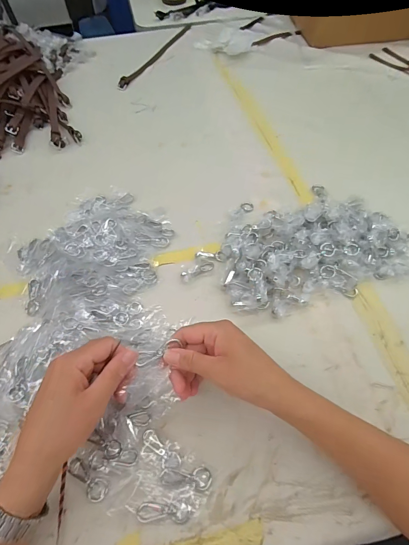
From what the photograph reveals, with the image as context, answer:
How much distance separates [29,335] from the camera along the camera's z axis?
0.428m

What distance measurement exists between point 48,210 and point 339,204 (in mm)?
540

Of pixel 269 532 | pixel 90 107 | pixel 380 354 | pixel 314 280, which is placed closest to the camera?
pixel 269 532

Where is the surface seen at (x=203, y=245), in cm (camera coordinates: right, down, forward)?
(-0.1, -4.7, 54.2)

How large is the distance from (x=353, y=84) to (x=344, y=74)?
0.048 meters

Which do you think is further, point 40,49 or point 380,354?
point 40,49

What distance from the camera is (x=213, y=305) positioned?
0.484 meters

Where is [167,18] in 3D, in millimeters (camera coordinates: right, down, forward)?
(-121, -828, 1019)

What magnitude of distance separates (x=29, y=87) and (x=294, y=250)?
738 millimetres

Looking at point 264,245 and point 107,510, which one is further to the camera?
point 264,245

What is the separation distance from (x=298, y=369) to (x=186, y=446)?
0.582 ft

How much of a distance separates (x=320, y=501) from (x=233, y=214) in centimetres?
42.6

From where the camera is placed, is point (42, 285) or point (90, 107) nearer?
point (42, 285)

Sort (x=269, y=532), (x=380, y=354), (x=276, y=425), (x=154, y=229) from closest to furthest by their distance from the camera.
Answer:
(x=269, y=532), (x=276, y=425), (x=380, y=354), (x=154, y=229)

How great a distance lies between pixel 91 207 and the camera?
59.1cm

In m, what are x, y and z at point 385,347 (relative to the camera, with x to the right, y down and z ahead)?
(0.254, 0.105, 0.438)

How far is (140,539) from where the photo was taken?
0.330 metres

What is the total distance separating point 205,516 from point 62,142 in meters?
0.719

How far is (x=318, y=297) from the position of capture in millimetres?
483

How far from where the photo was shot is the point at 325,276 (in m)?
0.483

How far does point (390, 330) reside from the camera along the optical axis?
0.452m

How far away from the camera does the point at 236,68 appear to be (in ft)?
2.792

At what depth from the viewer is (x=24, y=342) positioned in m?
0.428
